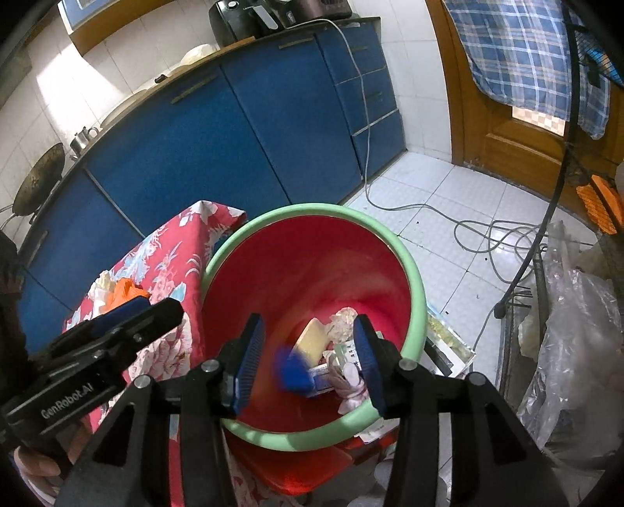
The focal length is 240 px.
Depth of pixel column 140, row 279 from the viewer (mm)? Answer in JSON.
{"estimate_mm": 288}

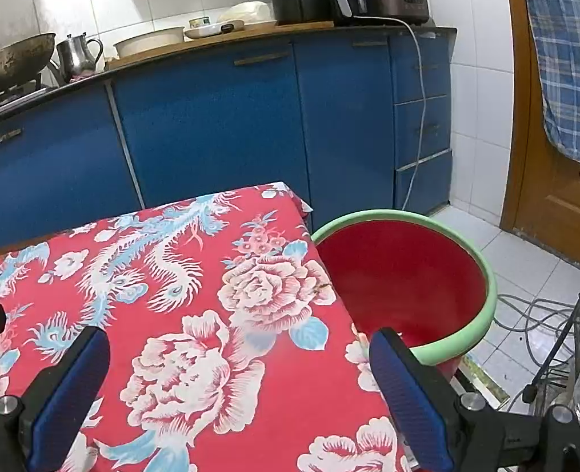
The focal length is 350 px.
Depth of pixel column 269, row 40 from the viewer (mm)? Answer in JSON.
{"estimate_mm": 773}

